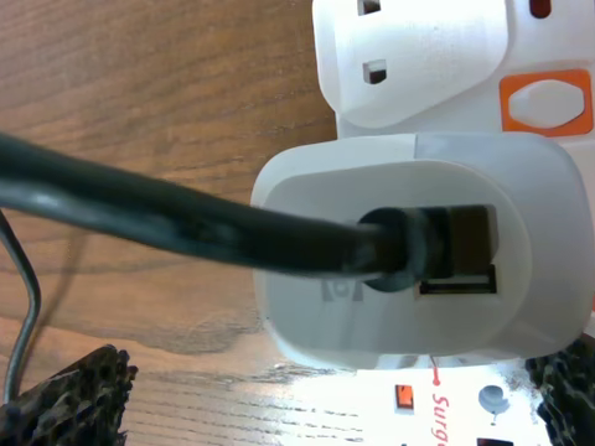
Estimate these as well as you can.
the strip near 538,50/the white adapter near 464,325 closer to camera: the white adapter
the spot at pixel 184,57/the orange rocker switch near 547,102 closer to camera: the orange rocker switch near 547,102
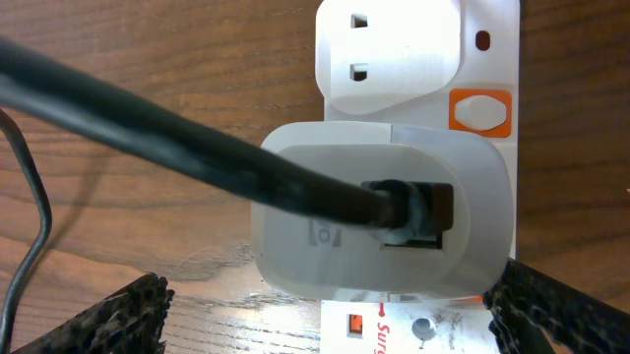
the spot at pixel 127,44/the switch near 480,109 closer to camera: the switch near 480,109
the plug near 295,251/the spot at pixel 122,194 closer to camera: the plug near 295,251
